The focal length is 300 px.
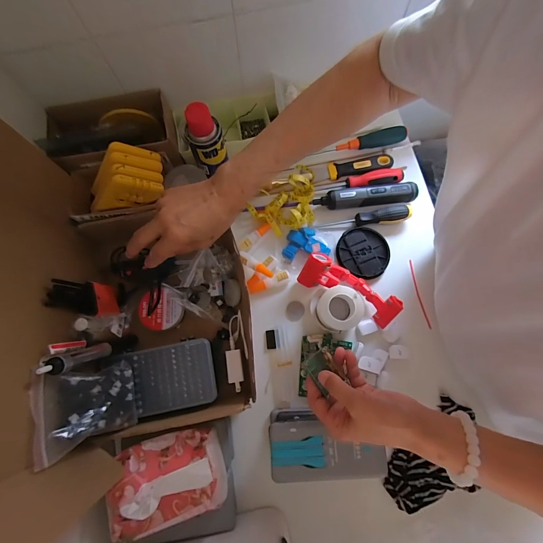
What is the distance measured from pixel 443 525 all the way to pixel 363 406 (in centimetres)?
26.9

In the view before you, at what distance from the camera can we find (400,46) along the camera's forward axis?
273 mm

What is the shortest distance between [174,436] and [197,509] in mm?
91

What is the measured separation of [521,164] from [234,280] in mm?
368

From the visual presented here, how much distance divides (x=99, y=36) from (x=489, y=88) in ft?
1.45

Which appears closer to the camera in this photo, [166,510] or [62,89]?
[166,510]

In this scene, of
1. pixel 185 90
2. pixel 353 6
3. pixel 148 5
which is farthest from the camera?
pixel 185 90

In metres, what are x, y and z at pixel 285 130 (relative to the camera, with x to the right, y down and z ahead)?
(0.016, -0.154, 0.328)

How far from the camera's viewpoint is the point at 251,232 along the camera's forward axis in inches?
20.66

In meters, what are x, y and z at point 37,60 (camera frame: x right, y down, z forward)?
(-0.303, -0.273, 0.388)

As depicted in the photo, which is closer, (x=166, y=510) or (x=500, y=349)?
(x=500, y=349)

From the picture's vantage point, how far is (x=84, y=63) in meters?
0.41

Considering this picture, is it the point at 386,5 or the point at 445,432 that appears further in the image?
the point at 386,5

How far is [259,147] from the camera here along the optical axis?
33.2cm

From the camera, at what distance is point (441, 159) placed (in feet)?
2.19

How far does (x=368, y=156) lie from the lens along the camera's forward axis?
0.56 m

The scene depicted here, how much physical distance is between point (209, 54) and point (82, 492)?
1.837 ft

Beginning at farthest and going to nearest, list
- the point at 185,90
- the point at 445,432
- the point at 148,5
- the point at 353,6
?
the point at 185,90
the point at 353,6
the point at 148,5
the point at 445,432

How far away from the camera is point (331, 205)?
1.715ft

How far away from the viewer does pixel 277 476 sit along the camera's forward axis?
1.213ft

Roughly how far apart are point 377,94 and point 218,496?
504 mm

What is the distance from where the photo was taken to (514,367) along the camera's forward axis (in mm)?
276

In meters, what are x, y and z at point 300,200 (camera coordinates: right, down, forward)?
(0.050, -0.120, 0.506)
